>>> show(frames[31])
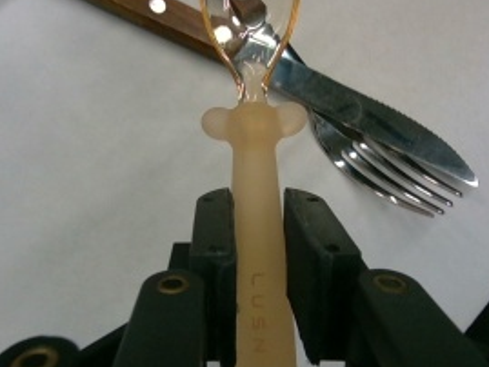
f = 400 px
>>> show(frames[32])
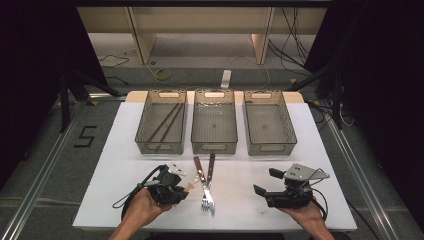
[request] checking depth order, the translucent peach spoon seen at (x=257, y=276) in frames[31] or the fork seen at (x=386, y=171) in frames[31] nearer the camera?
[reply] translucent peach spoon
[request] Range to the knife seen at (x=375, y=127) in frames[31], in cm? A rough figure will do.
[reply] 16
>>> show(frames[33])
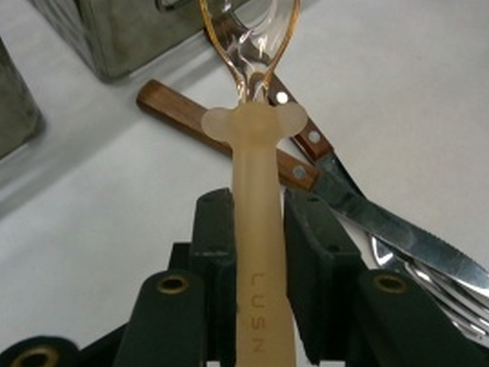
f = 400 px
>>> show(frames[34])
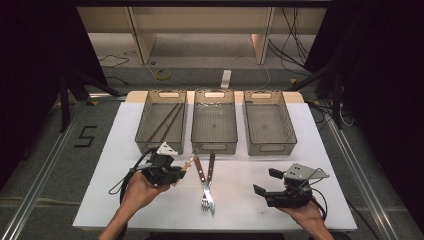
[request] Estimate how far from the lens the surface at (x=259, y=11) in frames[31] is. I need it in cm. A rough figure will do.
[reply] 16
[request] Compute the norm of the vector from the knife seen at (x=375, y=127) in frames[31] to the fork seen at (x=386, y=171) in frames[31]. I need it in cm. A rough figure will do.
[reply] 2
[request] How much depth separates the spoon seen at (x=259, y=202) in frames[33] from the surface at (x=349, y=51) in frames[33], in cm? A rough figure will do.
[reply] 15
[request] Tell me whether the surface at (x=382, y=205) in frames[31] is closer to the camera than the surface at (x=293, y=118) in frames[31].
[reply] no
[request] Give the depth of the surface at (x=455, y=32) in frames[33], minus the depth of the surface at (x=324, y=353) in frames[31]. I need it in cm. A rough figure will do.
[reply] 18
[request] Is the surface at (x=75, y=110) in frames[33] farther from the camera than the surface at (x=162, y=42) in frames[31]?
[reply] yes
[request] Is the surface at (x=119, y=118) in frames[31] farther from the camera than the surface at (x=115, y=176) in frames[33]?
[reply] no
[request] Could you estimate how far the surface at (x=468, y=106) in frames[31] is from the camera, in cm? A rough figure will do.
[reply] 18
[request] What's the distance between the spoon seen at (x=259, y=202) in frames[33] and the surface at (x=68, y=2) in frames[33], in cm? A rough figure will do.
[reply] 14
